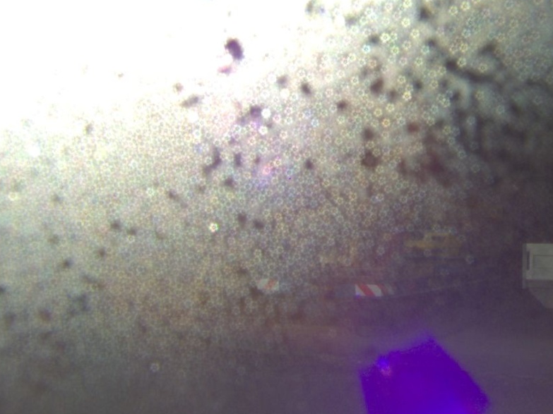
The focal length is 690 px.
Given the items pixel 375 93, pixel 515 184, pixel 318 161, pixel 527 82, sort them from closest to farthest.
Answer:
1. pixel 318 161
2. pixel 527 82
3. pixel 375 93
4. pixel 515 184

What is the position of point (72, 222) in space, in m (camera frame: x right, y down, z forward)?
(-6.77, 0.49, 23.52)

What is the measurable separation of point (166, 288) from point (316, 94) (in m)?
8.73

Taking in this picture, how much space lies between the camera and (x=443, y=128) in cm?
2103

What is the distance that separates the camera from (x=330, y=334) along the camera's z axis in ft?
28.7

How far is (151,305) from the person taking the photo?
10007mm

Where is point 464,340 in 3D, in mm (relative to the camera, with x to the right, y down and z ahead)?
(2290, 1559, 8308)

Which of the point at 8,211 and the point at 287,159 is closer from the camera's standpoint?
the point at 287,159

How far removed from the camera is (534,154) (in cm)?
2022

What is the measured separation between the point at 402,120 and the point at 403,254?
11927mm

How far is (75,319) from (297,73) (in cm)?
838

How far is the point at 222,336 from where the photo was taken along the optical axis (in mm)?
8471

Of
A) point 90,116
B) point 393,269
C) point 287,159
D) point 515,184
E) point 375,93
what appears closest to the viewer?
point 393,269

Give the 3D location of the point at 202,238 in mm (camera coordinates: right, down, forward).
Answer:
(-1180, 483, 11193)

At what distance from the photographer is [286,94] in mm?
18355

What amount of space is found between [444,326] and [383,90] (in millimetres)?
9148

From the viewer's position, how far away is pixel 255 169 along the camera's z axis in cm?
979

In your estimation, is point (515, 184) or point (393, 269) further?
point (515, 184)

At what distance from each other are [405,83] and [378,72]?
0.84 meters

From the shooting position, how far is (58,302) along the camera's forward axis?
30.6 feet

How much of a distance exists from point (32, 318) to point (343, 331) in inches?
187

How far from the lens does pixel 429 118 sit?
777 inches

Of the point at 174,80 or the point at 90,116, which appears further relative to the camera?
the point at 90,116
